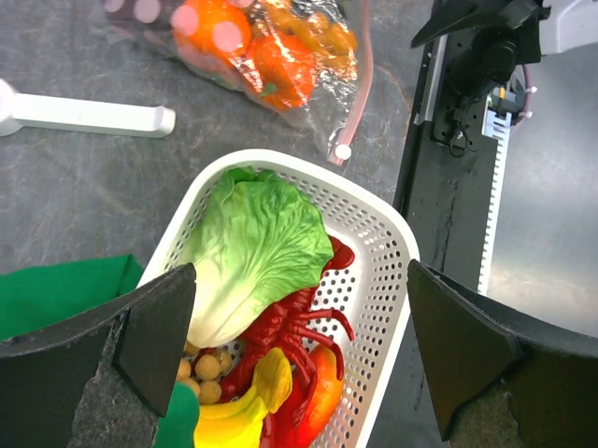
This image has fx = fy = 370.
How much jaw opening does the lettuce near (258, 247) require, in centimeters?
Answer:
11.0 cm.
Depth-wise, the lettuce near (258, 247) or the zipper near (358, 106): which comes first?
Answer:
The lettuce.
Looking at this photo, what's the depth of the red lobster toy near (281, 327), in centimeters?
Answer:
37.6 cm.
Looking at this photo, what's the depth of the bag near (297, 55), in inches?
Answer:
14.4 in.
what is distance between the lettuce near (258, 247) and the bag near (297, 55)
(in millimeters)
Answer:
198 mm.
